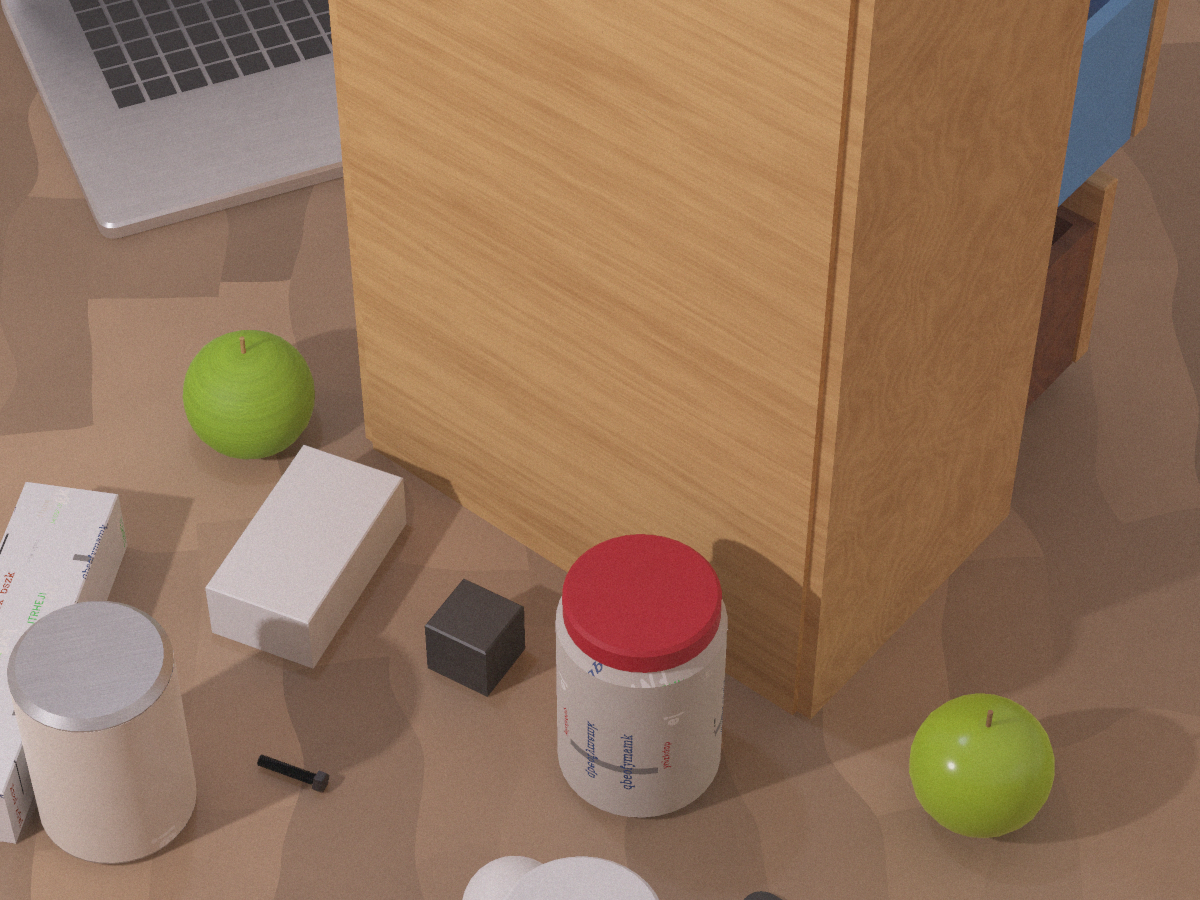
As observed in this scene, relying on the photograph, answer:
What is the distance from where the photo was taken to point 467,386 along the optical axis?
4.732 feet

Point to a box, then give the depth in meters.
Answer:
(307, 556), 1.444 meters

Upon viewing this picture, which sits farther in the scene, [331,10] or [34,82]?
[34,82]

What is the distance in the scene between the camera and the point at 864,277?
1214 millimetres

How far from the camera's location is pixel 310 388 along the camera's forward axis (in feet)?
4.976

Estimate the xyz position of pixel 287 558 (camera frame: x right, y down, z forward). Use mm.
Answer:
(-154, 53, 1444)

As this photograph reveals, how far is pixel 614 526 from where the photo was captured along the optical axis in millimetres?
1429

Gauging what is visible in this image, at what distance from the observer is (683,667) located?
1.307 meters

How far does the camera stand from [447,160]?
4.388 feet

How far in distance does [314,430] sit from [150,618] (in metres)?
0.247

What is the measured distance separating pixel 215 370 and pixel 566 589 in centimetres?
27.7

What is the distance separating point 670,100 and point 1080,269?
370mm

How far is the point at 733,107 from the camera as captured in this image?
1.181m

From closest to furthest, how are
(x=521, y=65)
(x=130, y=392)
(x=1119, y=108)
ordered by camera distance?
(x=521, y=65) < (x=1119, y=108) < (x=130, y=392)

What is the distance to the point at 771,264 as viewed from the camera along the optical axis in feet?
4.020

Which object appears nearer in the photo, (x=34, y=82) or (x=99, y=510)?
(x=99, y=510)

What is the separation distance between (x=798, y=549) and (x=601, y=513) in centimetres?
13.0

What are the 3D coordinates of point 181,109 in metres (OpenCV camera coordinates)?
(-0.243, -0.198, 1.705)

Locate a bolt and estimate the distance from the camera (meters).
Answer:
(295, 772), 1.393 meters
